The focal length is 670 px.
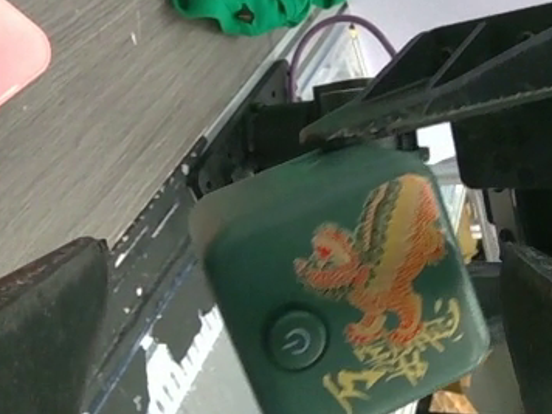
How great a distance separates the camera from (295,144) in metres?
0.549

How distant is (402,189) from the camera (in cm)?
14.7

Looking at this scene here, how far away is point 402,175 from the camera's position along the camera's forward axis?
0.147 meters

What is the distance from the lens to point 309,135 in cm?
18.4

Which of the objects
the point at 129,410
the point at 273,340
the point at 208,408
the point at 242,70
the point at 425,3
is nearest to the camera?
the point at 273,340

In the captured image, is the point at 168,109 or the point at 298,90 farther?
the point at 298,90

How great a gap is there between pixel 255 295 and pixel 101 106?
1.036ft

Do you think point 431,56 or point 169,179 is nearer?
point 431,56

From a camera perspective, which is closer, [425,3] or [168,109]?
[168,109]

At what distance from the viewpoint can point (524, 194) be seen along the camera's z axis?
0.237 meters

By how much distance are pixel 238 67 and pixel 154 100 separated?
0.418 feet

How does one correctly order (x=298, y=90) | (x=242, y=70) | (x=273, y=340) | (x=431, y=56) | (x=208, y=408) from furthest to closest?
(x=298, y=90) > (x=242, y=70) > (x=208, y=408) > (x=431, y=56) > (x=273, y=340)

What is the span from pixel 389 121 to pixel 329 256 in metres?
0.050

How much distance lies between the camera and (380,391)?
6.08 inches

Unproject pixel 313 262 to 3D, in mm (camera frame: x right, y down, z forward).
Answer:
(9, 12, 147)

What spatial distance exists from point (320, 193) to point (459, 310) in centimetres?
4.3

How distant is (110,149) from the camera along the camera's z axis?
0.439 m

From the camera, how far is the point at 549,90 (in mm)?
189

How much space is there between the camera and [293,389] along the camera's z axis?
152mm

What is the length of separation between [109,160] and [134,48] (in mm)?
84

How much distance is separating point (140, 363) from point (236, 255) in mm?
328

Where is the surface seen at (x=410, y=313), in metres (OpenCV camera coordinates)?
(0.031, 0.024, 0.152)

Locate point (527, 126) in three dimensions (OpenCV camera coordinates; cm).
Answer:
(8.5, -2.7, 21.9)
